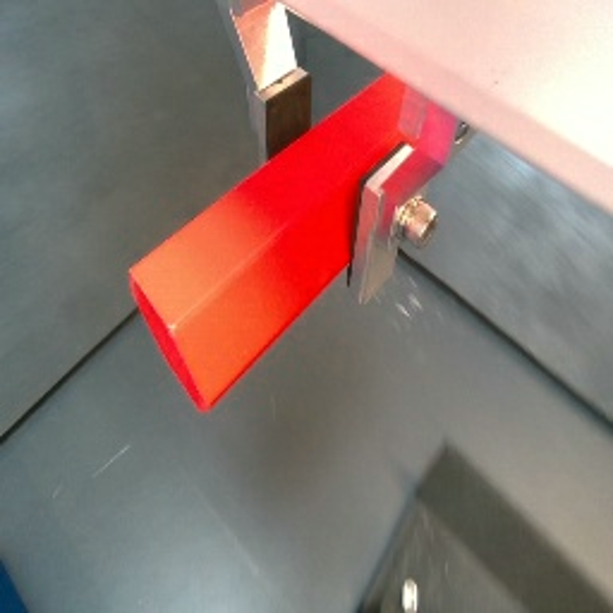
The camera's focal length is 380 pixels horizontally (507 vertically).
Looking at this photo, what's the depth of the spot at [439, 288]?
1) 364 mm 2) 1744 mm 3) 797 mm 4) 3816 mm
1
The spot at [439, 288] from the spot at [420, 539], distance?
1) 126 mm 2) 179 mm
2
what depth is the spot at [324, 168] at
1) 67 mm 2) 134 mm
2
Find the distance between the spot at [350, 317] and the spot at [324, 168].
1) 217 mm 2) 398 mm
1
